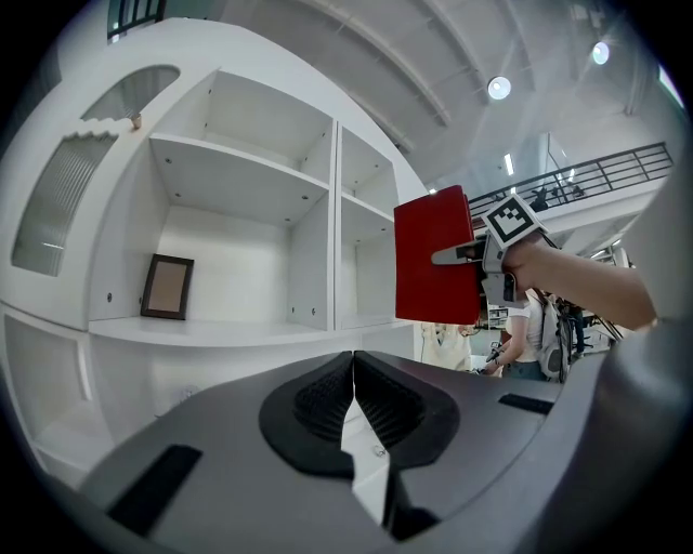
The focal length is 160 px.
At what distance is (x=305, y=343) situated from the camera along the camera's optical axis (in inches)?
19.13

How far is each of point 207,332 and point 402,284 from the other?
36.9 centimetres

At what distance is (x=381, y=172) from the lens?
2.048ft

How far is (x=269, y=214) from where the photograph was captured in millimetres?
430

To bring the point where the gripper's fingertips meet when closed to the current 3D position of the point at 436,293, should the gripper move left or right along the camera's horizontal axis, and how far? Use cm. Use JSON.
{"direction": "right", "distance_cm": 15.8}

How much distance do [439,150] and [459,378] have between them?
17.931 ft

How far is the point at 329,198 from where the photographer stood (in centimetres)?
34.7

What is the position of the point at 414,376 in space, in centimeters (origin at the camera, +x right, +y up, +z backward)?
(3.3, -5.1, -7.2)

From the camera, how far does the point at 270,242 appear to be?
47.4 centimetres

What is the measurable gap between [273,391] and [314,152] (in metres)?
0.631

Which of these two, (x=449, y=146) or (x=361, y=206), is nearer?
(x=361, y=206)

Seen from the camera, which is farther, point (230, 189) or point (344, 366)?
point (230, 189)

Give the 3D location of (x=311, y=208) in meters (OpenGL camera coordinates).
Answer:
(-0.100, 0.179, -0.413)

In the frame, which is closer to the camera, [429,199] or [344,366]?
[344,366]

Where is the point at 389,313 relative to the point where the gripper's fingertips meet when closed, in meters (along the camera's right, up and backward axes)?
(0.127, -0.074, -0.416)

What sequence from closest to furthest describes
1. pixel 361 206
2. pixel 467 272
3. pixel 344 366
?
pixel 344 366 < pixel 467 272 < pixel 361 206

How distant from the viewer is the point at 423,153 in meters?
3.689

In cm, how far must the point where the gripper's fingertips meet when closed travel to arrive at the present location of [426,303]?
23.9

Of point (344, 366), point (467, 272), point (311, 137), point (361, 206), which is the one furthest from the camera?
point (311, 137)

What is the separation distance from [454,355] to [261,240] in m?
1.491

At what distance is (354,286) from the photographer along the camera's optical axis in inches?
25.93

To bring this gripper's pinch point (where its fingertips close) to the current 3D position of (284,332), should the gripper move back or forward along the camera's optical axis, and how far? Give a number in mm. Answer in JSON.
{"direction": "forward", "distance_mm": 155}

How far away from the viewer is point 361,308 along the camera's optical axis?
628mm

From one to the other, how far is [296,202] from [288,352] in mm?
424

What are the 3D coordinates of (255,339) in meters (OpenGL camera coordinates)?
(-0.136, -0.093, -0.209)

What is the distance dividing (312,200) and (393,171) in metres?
0.401

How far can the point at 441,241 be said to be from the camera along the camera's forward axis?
0.286m
